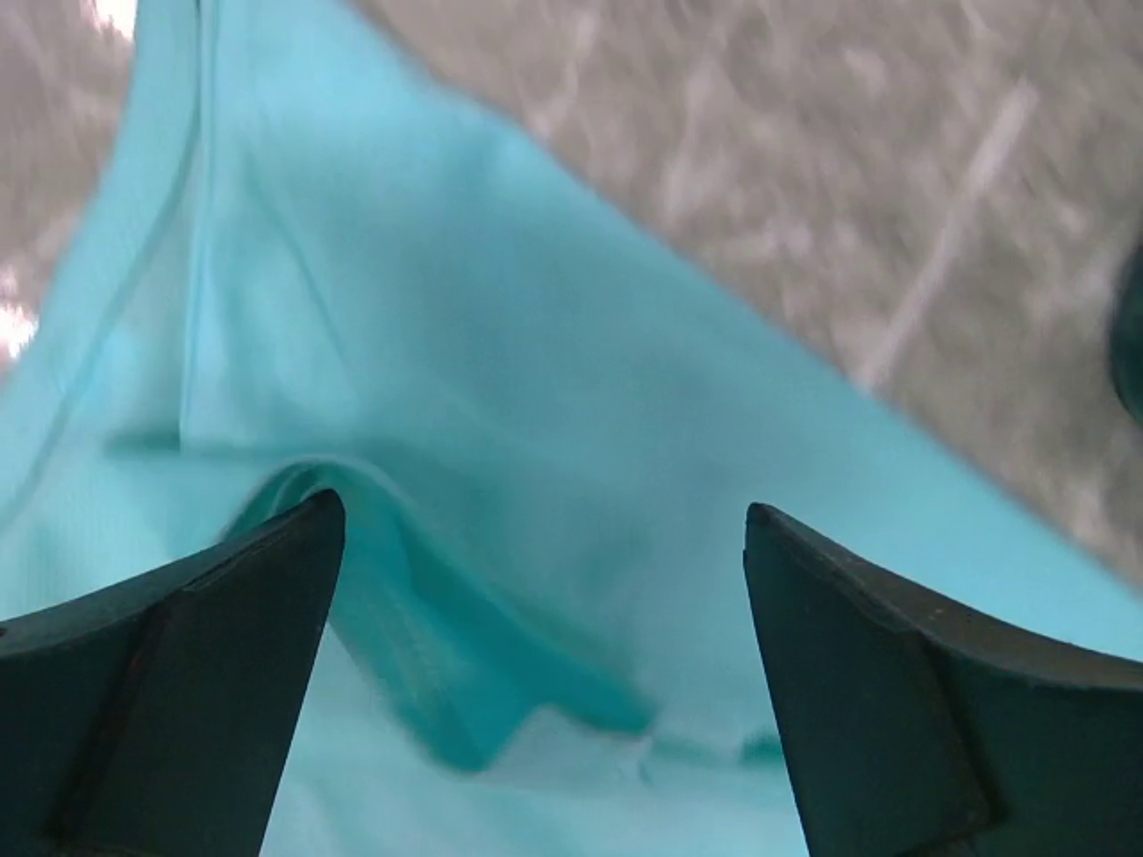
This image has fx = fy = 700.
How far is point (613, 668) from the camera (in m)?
0.223
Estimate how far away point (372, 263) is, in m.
0.170
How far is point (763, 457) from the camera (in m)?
0.213
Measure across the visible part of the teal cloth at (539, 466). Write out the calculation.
Physical size ~ 19.9 cm
Edges: (271, 823), (690, 267)
Size in pixels = sqrt((690 - 271)**2 + (823 - 267)**2) = 696 px
